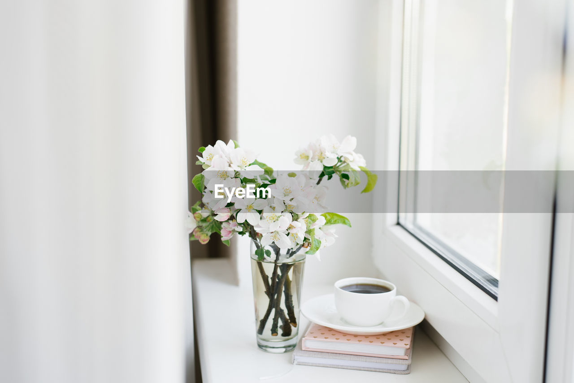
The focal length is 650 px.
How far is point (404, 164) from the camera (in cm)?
101.5
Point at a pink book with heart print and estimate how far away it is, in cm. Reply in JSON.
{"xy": [358, 343], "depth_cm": 82.1}
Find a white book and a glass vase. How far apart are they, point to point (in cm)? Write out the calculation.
White book: at (350, 361), depth ~ 82.5 cm
Glass vase: at (276, 295), depth ~ 85.1 cm
Offset in the image plane ~ 12.2 cm
Depth offset = 85.1 - 82.5 = 2.6 cm
Total distance = sqrt(offset in the image plane**2 + depth offset**2) = sqrt(12.2**2 + 2.6**2) = 12.5 cm
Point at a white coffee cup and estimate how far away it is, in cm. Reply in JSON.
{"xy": [368, 302], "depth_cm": 82.8}
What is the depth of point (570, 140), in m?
0.60
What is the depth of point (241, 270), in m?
1.10
